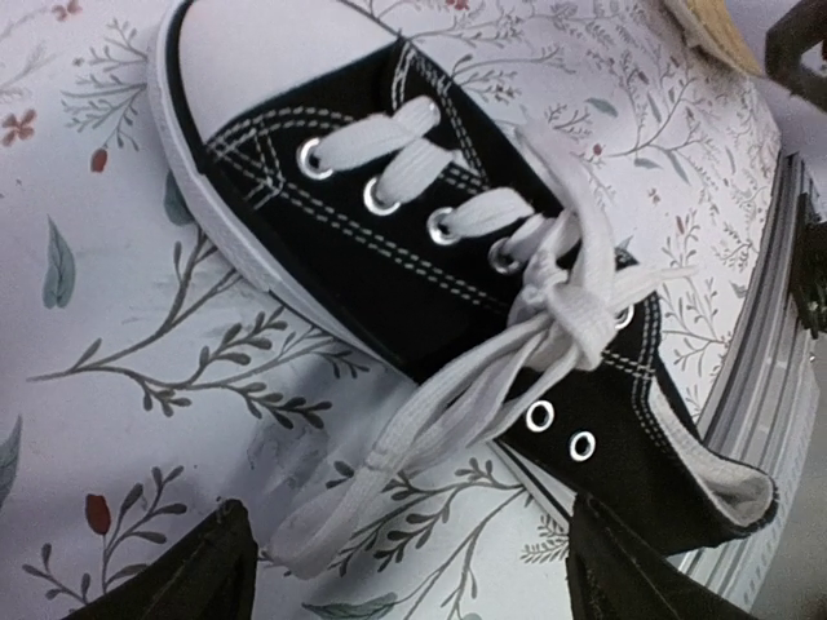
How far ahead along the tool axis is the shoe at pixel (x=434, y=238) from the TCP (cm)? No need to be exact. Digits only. 4
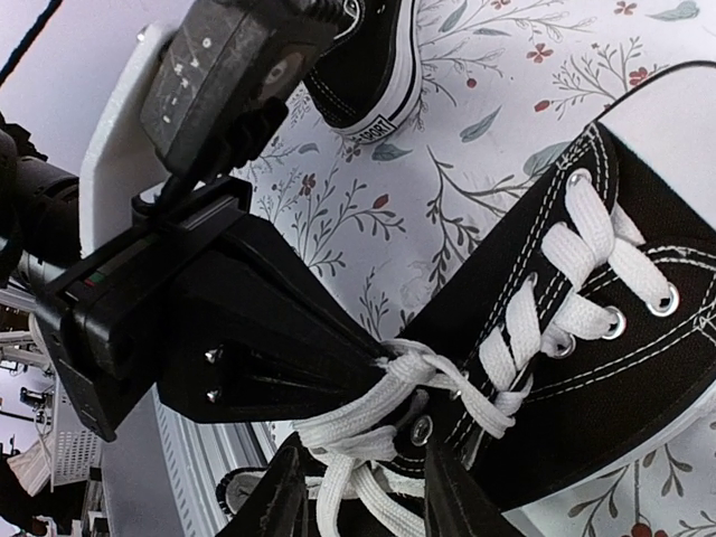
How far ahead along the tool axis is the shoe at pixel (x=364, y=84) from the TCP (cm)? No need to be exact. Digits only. 16
